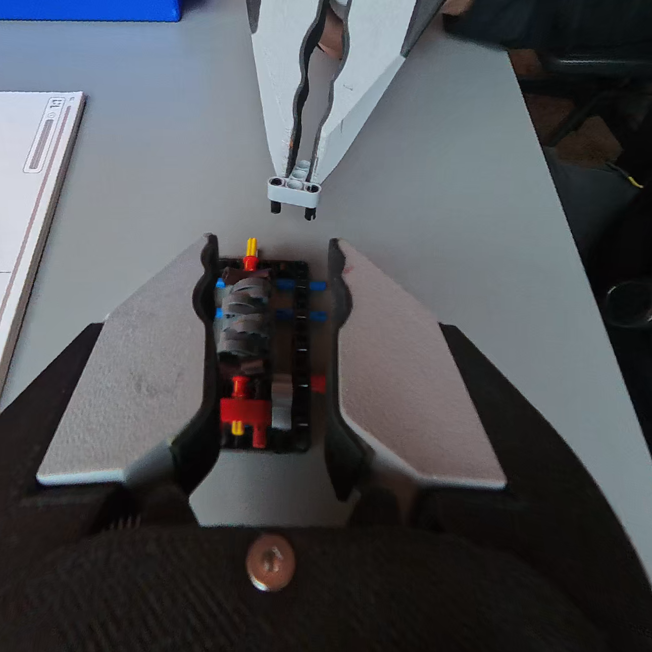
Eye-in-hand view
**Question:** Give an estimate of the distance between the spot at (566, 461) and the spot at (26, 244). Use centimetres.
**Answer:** About 22.8 centimetres

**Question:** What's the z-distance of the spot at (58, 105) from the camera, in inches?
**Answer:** About 8.7 inches

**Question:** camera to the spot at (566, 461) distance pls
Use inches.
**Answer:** About 2.9 inches

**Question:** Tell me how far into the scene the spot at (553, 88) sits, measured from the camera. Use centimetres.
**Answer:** About 115.6 centimetres

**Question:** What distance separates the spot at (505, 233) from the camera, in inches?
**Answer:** About 9.1 inches

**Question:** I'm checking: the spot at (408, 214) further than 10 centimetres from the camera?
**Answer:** Yes

